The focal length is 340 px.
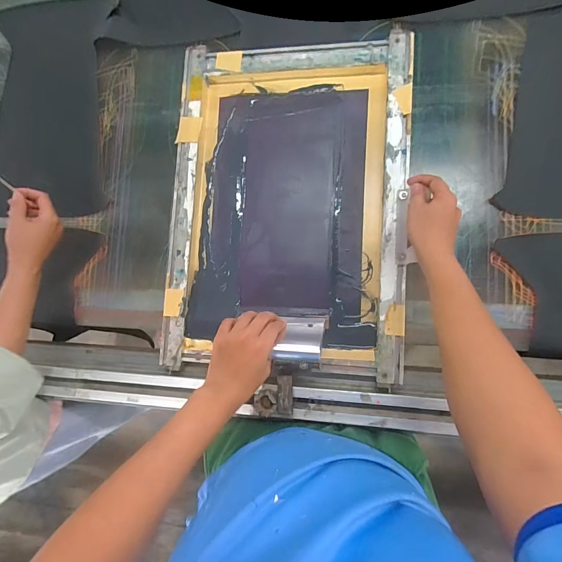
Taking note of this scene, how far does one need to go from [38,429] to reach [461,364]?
710 mm

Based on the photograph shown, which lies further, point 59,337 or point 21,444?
point 59,337

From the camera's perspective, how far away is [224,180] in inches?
24.17

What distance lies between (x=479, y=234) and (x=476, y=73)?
0.265m

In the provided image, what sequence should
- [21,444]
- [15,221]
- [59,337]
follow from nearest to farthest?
[15,221] → [21,444] → [59,337]

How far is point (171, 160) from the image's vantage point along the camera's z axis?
0.637m

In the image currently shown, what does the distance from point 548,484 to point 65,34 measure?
0.974m

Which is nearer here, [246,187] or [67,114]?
[246,187]

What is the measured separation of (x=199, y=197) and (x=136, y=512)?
1.545 feet

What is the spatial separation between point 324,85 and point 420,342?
461 mm

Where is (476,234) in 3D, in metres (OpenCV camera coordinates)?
(0.309, -0.073, 0.540)

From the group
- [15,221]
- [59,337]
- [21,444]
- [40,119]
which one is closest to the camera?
[15,221]

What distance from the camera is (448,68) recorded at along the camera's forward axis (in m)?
0.560

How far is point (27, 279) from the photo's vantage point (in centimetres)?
52.4

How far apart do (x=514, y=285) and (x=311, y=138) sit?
403mm

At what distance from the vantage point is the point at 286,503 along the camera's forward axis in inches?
11.69

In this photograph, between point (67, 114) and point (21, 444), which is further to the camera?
point (67, 114)

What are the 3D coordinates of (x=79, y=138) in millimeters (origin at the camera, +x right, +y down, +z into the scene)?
(-415, -293, 702)

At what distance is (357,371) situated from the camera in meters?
0.535

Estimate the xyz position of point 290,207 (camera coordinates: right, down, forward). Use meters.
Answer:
(0.017, -0.128, 0.593)

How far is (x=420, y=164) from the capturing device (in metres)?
0.564

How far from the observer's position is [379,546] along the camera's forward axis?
0.249 meters

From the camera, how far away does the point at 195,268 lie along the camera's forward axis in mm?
609
